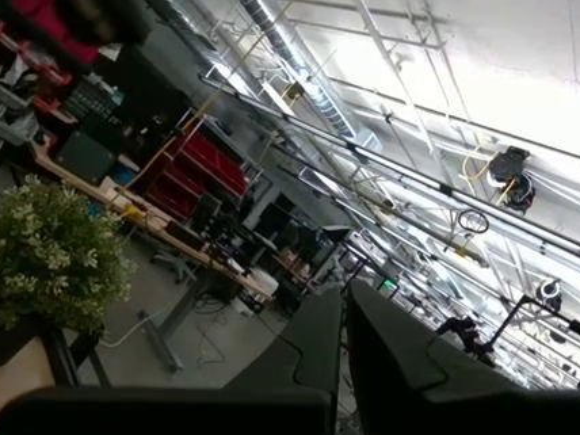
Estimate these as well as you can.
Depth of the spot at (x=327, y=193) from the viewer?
5.23 m

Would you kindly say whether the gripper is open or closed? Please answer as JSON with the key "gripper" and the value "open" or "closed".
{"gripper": "closed"}

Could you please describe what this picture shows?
This is a tilted view of a cluttered workshop or lab, with a leafy green plant on the left, workbenches with equipment and cables behind it, a bright ceiling with pipes and ducts, and dark gripper fingers at the bottom.

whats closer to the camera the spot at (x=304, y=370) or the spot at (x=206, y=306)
the spot at (x=304, y=370)

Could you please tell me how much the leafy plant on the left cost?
Sorry, the photo can't show its price.

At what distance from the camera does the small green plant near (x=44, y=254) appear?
0.45 m

